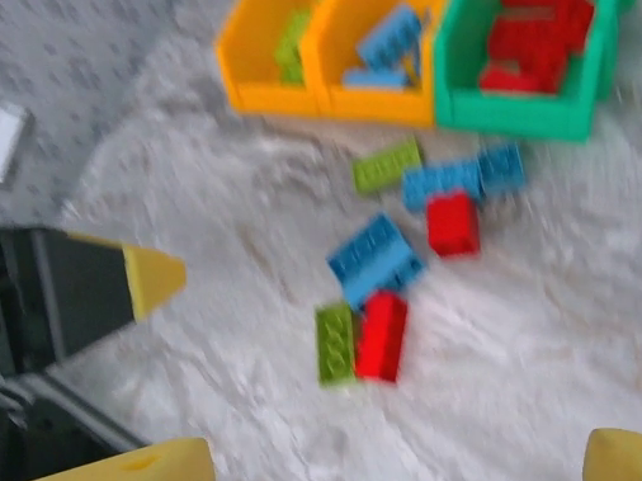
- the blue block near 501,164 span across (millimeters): 32
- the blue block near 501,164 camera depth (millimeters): 377
